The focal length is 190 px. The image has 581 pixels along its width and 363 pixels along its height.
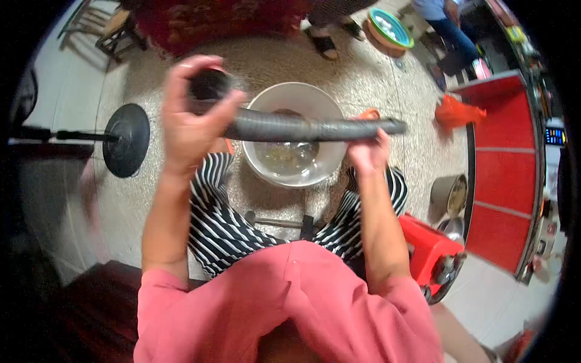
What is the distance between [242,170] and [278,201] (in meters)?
0.212

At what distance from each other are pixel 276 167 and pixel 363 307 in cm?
58.1

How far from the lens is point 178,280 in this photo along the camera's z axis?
214 millimetres

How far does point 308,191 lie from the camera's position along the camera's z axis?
33.45 inches

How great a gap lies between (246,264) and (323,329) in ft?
0.559

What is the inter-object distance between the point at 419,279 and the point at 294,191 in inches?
25.06

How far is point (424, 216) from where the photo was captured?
96.2cm

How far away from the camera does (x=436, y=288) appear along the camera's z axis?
43.6 cm

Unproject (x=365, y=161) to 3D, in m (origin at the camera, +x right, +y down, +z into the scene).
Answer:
(0.156, -0.058, 0.361)

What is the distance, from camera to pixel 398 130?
0.349 m

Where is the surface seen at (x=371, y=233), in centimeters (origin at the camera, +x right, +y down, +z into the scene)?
(16.0, 8.5, 33.3)

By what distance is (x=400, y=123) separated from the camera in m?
0.357

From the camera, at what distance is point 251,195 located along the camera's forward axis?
822 millimetres

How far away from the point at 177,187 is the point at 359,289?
280 mm

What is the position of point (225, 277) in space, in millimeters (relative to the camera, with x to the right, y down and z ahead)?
(-101, 138, 257)

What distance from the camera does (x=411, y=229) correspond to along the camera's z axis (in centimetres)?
60.0

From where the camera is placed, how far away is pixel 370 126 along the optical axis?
32.5 cm

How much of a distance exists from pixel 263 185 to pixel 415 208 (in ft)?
2.955
